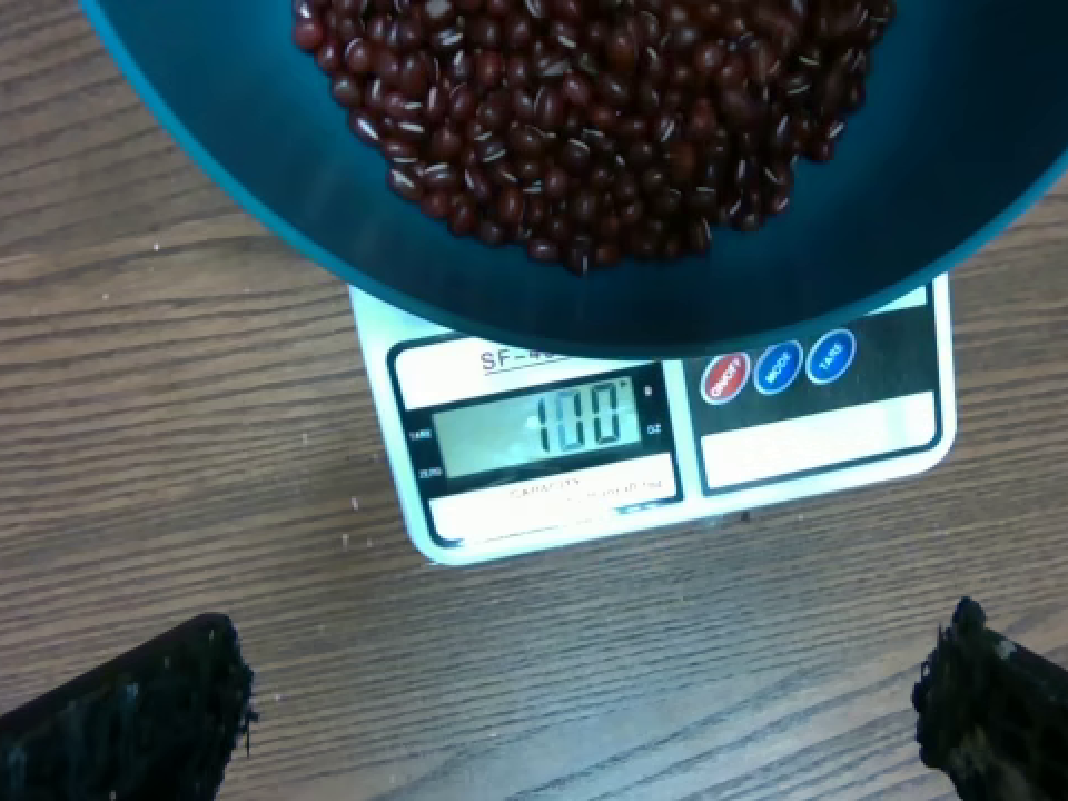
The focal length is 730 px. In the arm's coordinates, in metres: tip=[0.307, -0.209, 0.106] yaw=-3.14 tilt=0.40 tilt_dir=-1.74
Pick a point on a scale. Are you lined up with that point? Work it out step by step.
Scale: pixel (557, 452)
Spot straight below the gripper: (569, 504)
Offset right in the picture ≈ -0.004 m
Offset up in the picture ≈ 0.015 m
Picture right, in the arm's axes = (cos(yaw), sin(yaw)) = (cos(-3.14), sin(-3.14)) = (-1.000, -0.002)
Picture up, in the arm's axes = (-sin(yaw), cos(yaw)) = (0.002, -1.000)
Move = offset right × picture right + offset up × picture up = -0.004 × (-1.000, -0.002) + 0.015 × (0.002, -1.000) = (0.004, -0.015) m
New position = tip + move = (0.307, -0.209) + (0.004, -0.015) = (0.311, -0.224) m
Distance to move = √(0.004² + (-0.015)²) = 0.016 m
Lined up (within 0.02 m)? 0.016 < 0.02, so yes
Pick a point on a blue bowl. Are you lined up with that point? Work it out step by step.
Blue bowl: pixel (1002, 74)
Spot straight below the gripper: (569, 504)
Offset right in the picture ≈ 0.073 m
Offset up in the picture ≈ 0.091 m
Picture right, in the arm's axes = (cos(yaw), sin(yaw)) = (cos(-3.14), sin(-3.14)) = (-1.000, -0.002)
Picture up, in the arm's axes = (-sin(yaw), cos(yaw)) = (0.002, -1.000)
Move = offset right × picture right + offset up × picture up = 0.073 × (-1.000, -0.002) + 0.091 × (0.002, -1.000) = (-0.073, -0.091) m
New position = tip + move = (0.307, -0.209) + (-0.073, -0.091) = (0.234, -0.300) m
Distance to move = √((-0.073)² + (-0.091)²) = 0.117 m
Lined up (within 0.02 m)? 0.117 ≥ 0.02, so no
